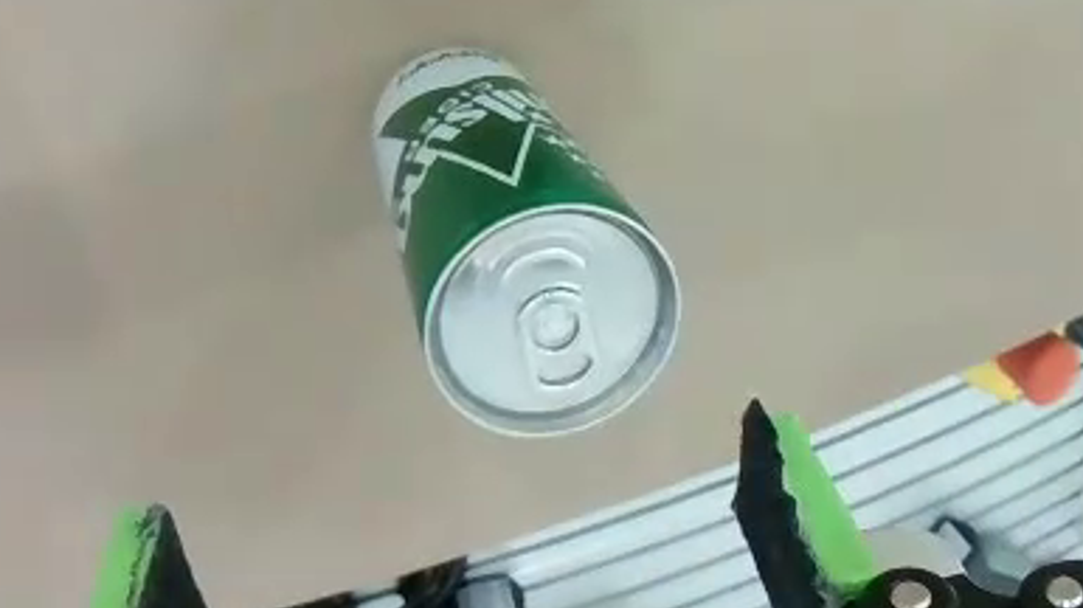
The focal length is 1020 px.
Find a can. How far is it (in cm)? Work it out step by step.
Pixel: (547, 285)
Edge pixels: (403, 266), (632, 209)
Span in the image = √((632 − 403)² + (266 − 209)²) = 236 px
Real span ≈ 4.8 cm
Distance = focal length × real span ÷ span in the image = 1020 × 4.8 ÷ 236 = 20.7 cm
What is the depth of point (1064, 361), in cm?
43.4
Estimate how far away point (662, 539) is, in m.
0.569
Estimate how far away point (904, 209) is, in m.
0.345
